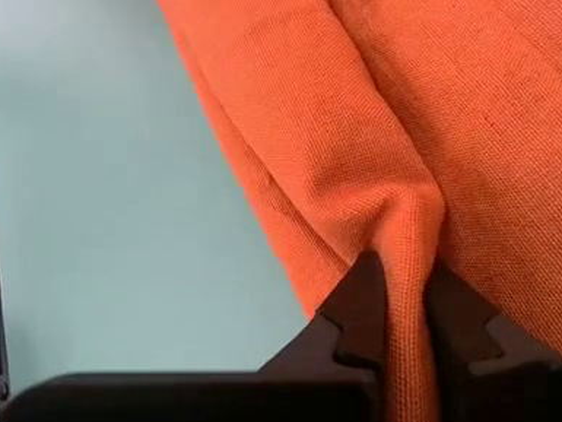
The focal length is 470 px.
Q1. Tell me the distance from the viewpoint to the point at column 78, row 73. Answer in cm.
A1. 22.1 centimetres

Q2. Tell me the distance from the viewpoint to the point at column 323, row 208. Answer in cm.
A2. 11.5 centimetres

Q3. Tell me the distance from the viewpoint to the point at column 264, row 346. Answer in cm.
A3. 15.2 centimetres

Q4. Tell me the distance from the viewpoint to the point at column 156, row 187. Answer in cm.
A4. 18.6 centimetres

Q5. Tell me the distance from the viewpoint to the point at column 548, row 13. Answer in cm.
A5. 10.6 centimetres

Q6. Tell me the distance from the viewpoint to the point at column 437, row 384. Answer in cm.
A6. 7.7 centimetres

